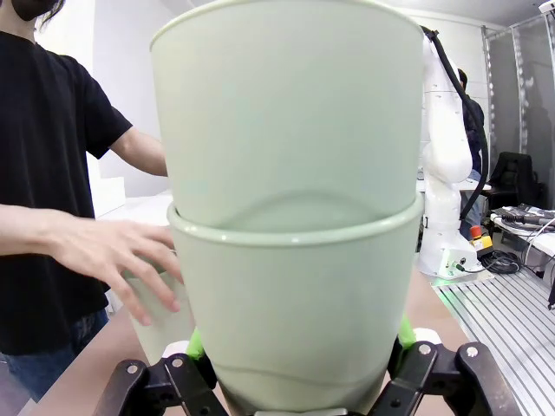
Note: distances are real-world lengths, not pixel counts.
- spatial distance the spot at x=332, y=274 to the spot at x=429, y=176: 89.8 centimetres.
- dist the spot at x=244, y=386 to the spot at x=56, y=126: 57.0 centimetres.
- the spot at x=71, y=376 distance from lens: 34.0 centimetres.
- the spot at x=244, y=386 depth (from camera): 9.1 centimetres.
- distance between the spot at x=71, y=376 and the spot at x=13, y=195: 28.9 centimetres.
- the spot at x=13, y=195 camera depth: 36.7 centimetres.
